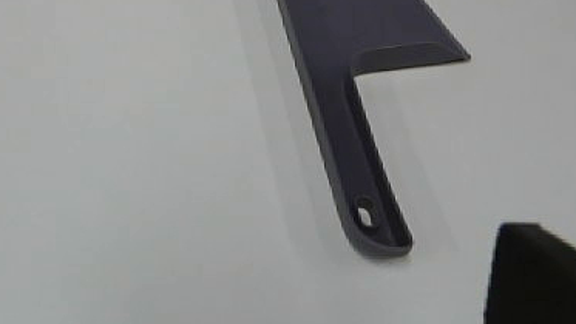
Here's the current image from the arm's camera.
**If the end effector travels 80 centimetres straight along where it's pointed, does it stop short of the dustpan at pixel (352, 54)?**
no

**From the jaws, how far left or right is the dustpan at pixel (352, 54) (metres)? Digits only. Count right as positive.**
+0.087

